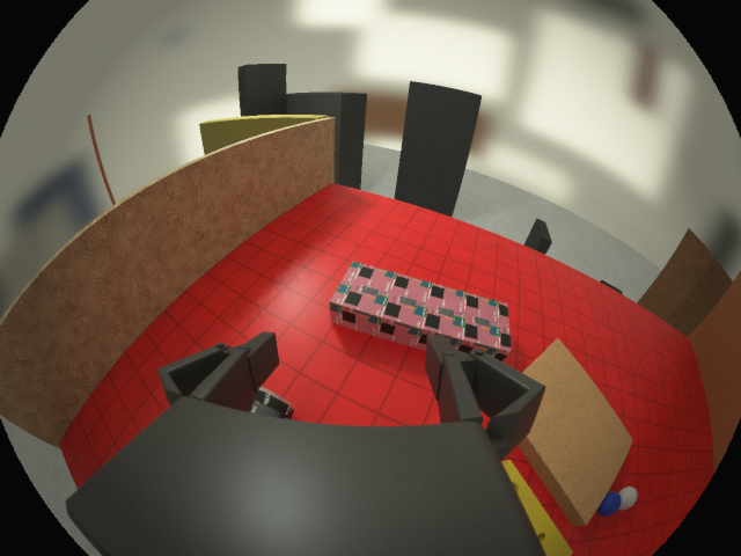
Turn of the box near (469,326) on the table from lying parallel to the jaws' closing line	16°
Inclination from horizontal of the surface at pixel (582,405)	0°
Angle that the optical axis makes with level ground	44°
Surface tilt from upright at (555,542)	90°
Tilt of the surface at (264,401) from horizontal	27°
